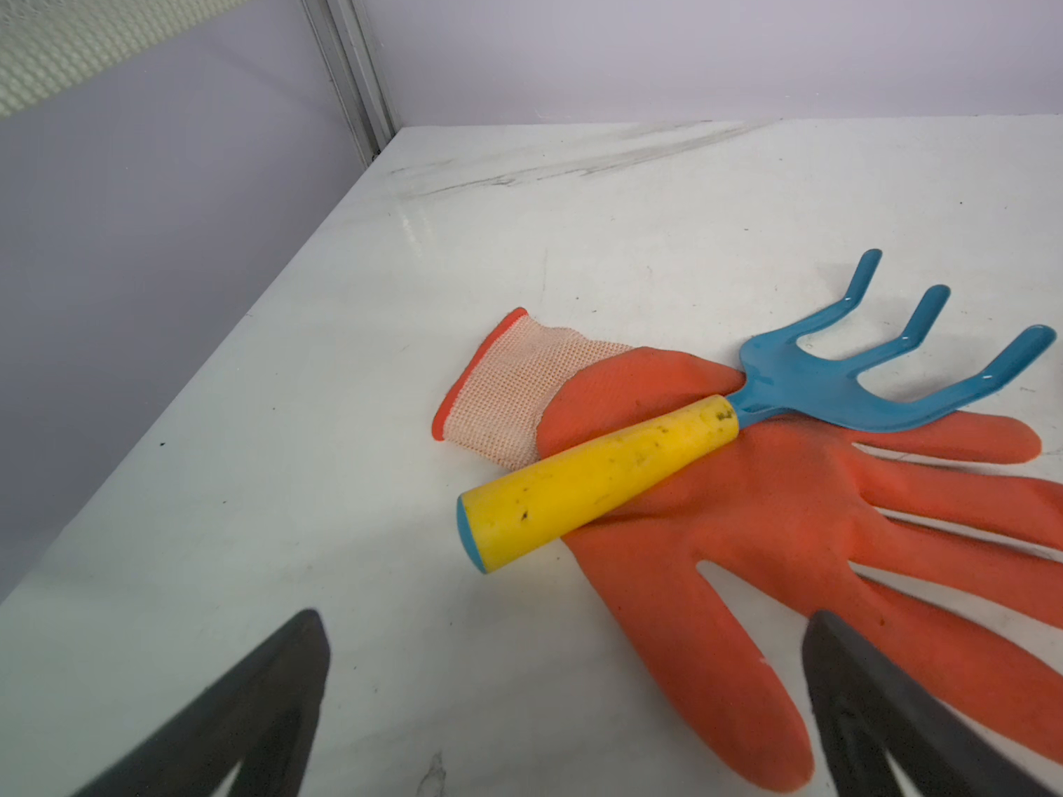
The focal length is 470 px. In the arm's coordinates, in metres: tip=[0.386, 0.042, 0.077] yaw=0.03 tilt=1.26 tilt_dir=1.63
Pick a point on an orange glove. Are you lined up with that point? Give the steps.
Orange glove: pixel (784, 537)
Spot straight below the gripper: (591, 710)
Offset right in the image ≈ 0.062 m
Offset up in the image ≈ 0.036 m
Image right, in the arm's axes = (cos(yaw), sin(yaw)) = (cos(0.03), sin(0.03)) = (1.000, 0.030)
Image up, in the arm's axes = (-sin(yaw), cos(yaw)) = (-0.030, 1.000)
Move = offset right × image right + offset up × image up = 0.062 × (1.000, 0.030) + 0.036 × (-0.030, 1.000) = (0.061, 0.038) m
New position = tip + move = (0.386, 0.042) + (0.061, 0.038) = (0.447, 0.080) m
Distance to move = √(0.061² + 0.038²) = 0.072 m
Lined up (within 0.02 m)? 0.072 ≥ 0.02, so no
